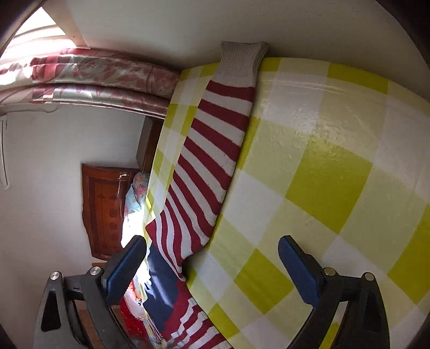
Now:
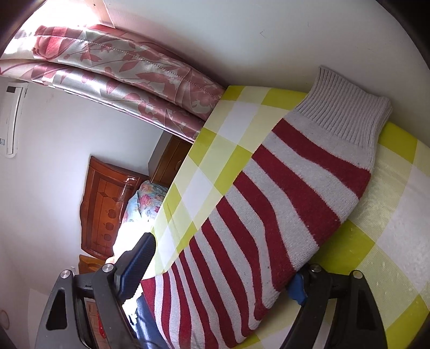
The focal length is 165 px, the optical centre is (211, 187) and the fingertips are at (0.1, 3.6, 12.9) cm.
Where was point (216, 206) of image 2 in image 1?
[183, 144]
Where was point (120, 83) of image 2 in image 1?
[105, 87]
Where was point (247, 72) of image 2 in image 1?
[189, 59]
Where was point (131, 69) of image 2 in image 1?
[112, 76]
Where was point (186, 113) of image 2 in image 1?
[155, 97]
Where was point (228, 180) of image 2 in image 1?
[188, 126]
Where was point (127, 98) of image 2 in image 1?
[112, 96]
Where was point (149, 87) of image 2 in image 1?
[126, 85]
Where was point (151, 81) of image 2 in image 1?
[127, 81]
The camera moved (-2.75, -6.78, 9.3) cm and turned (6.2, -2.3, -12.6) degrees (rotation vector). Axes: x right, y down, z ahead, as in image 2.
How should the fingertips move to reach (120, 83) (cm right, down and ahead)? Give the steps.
Match in image 1: (105, 87)
Lens distortion: too large to triangulate
Estimated depth: about 18.6 cm
Right of the camera: about -13.8 cm
Down from the camera: about -15.8 cm
Offset = (right, down, depth) - fingertips = (-13.8, -15.8, 18.6) - (0.1, 3.6, 12.9) = (-13.9, -19.4, 5.7) cm
Between the fingers? no
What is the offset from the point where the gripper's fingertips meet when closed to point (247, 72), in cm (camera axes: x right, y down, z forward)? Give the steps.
Match in image 1: (189, 59)
Lens distortion: too large to triangulate
Estimated depth: about 17.0 cm
Right of the camera: about 4.6 cm
Down from the camera: about -14.7 cm
Offset = (right, down, depth) - fingertips = (4.6, -14.7, 17.0) - (0.1, 3.6, 12.9) = (4.5, -18.3, 4.1) cm
Between the fingers? no
